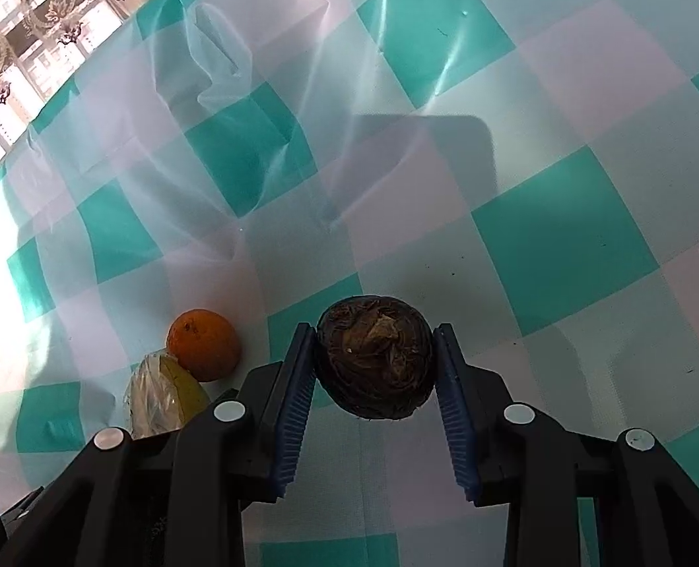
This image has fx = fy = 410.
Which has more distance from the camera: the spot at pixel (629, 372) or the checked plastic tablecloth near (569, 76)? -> The checked plastic tablecloth near (569, 76).
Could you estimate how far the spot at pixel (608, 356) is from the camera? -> About 4.4 inches.
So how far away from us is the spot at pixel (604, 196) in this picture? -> About 5.0 inches.
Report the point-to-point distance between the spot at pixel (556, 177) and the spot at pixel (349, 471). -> About 5.4 inches.
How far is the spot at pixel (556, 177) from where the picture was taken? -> About 5.5 inches.
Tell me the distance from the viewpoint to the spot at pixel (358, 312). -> About 4.4 inches.
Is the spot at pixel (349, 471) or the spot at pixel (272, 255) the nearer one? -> The spot at pixel (349, 471).
